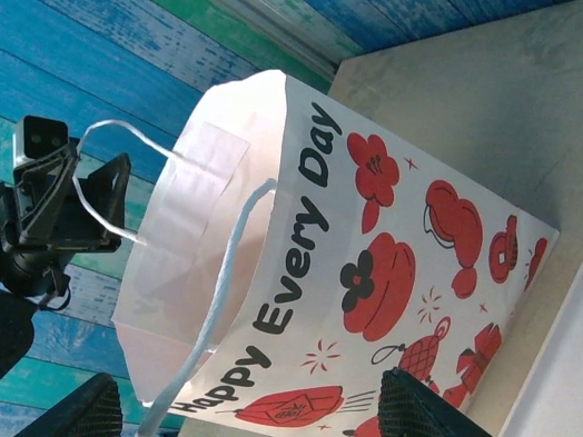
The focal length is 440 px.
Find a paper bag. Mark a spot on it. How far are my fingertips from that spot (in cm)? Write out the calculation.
Where the fingertips would meet: pixel (249, 392), depth ~ 9.6 cm
Paper bag: pixel (382, 262), depth ~ 22.5 cm
Ahead = object depth - fingertip depth = 22.5 - 9.6 = 12.9 cm
Right of the fingertips ~ 7.1 cm
Down from the fingertips ~ -2.3 cm
Straight-line distance = sqrt(ahead**2 + right**2 + down**2) = sqrt(12.9**2 + 7.1**2 + (-2.3)**2) = 14.9 cm
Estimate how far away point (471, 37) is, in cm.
47.9
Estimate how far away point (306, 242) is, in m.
0.20
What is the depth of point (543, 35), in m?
0.40
